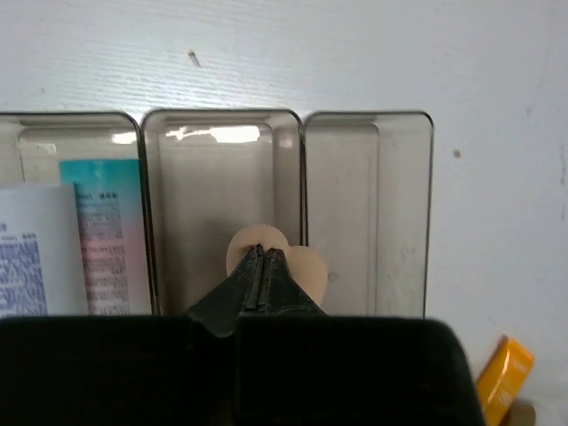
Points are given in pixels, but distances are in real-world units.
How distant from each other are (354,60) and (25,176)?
222 mm

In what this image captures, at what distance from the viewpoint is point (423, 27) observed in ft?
0.834

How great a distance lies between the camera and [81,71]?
0.207 m

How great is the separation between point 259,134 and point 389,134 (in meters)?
0.096

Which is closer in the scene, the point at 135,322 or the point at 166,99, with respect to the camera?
the point at 135,322

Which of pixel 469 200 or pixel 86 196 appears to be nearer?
pixel 86 196

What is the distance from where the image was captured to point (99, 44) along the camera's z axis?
0.678 ft

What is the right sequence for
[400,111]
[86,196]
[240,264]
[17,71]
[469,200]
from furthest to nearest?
1. [469,200]
2. [400,111]
3. [17,71]
4. [86,196]
5. [240,264]

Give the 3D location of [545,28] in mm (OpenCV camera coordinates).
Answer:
(203, -143, 279)

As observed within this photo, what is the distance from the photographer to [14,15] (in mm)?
194

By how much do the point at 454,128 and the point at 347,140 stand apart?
3.51 inches

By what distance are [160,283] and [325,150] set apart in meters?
0.143

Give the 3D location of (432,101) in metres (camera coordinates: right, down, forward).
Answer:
(0.110, -0.083, 0.266)

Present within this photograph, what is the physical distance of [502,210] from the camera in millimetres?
298

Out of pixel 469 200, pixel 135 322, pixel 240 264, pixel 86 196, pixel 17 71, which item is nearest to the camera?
pixel 135 322

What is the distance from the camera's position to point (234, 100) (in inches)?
9.08

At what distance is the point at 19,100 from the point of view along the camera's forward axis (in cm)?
20.1

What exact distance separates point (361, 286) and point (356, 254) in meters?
0.027

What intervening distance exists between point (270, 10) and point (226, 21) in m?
0.030

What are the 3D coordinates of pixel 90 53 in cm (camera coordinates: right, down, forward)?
(-11.3, -9.3, 20.6)

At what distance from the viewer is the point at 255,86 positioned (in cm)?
23.3

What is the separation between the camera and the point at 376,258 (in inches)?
10.86
